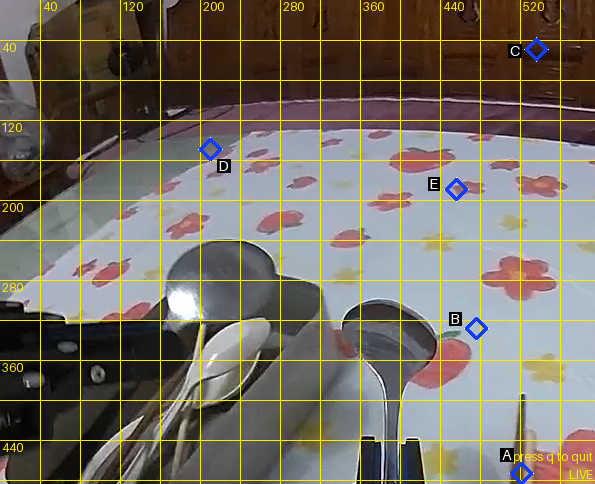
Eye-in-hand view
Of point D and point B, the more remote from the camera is point D.
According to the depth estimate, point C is 110 cm from the camera.
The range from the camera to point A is 21 cm.
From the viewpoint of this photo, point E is 51 cm away.
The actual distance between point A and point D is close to 78 cm.
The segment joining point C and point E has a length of 84 cm.
